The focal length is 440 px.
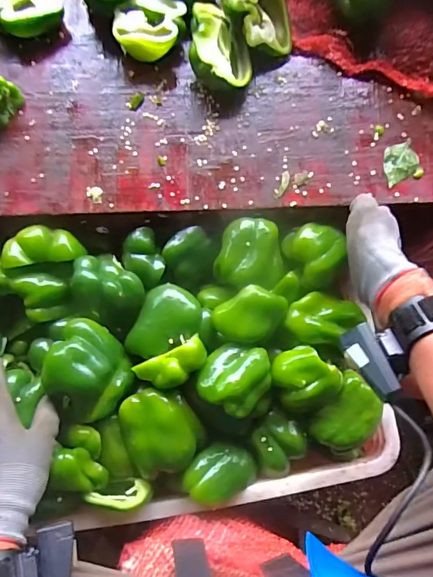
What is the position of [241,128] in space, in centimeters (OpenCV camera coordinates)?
(2.8, -18.3, 51.4)

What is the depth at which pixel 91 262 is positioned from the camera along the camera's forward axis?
475 millimetres

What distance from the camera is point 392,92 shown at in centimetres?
53.2

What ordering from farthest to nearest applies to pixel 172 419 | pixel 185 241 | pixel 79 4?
pixel 79 4, pixel 185 241, pixel 172 419

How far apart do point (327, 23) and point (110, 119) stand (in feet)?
0.96

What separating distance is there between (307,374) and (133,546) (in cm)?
26.3

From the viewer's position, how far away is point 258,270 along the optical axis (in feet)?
1.57

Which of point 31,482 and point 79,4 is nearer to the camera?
point 31,482

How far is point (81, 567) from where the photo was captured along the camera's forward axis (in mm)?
373

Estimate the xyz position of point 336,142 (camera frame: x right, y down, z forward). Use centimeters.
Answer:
(13.7, -16.6, 51.2)

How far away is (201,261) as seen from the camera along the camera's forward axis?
504 millimetres

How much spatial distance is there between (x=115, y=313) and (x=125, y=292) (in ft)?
0.09

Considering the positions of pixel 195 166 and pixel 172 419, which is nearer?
pixel 172 419

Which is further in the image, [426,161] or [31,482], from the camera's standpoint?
[426,161]

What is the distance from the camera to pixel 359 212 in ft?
1.42

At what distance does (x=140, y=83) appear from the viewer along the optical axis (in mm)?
531

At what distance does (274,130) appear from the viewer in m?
0.52

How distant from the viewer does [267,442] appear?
0.47m

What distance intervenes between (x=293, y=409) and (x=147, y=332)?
182mm

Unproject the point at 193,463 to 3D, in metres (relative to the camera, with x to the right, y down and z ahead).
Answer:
(-0.025, 0.187, 0.455)

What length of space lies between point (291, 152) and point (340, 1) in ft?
0.61

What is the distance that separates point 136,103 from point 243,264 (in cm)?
22.5

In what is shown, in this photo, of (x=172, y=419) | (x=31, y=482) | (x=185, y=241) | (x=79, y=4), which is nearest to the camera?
(x=31, y=482)
